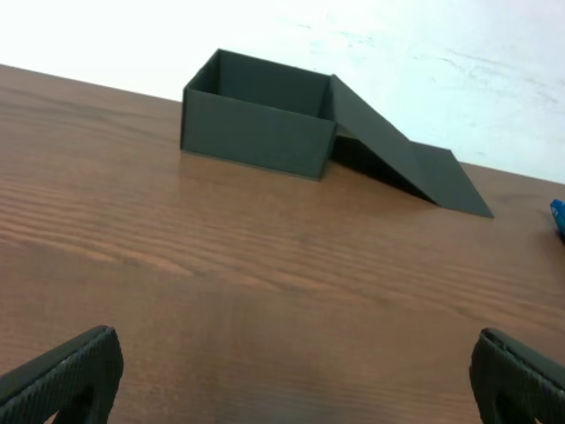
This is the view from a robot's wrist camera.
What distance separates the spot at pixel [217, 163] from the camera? 47.1 cm
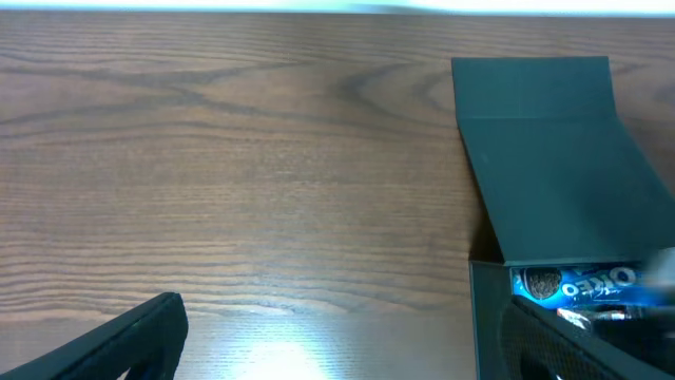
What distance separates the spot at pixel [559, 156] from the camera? 37.7 cm
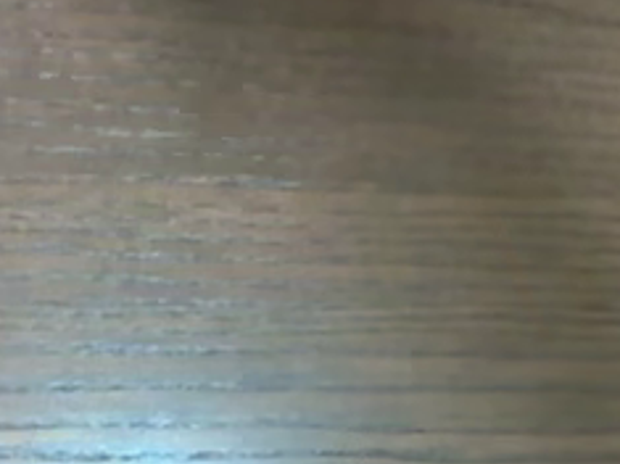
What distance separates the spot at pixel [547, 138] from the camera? 24.2 cm
